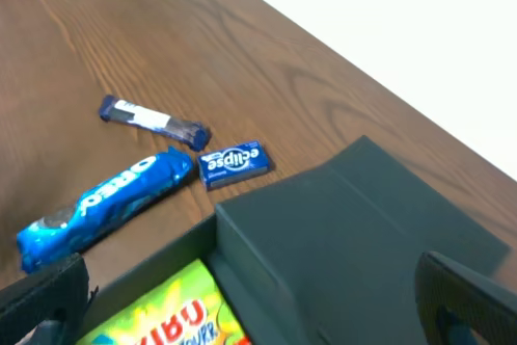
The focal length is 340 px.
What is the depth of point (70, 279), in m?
0.088
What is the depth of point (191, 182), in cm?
38.9
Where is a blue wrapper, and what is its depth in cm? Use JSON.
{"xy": [67, 230], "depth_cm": 30.7}
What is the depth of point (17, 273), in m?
0.319
